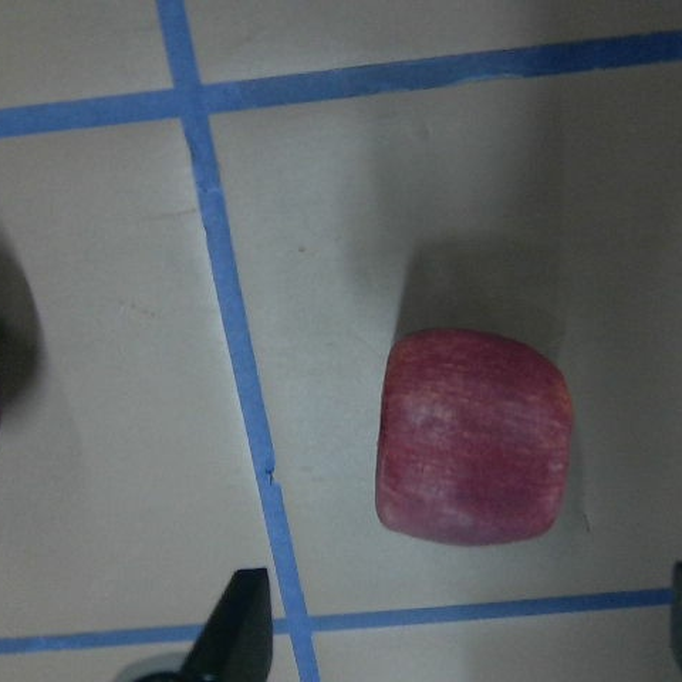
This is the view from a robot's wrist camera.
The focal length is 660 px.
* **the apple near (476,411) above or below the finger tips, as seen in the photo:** above
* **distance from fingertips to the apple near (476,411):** 6cm
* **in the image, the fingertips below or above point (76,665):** above
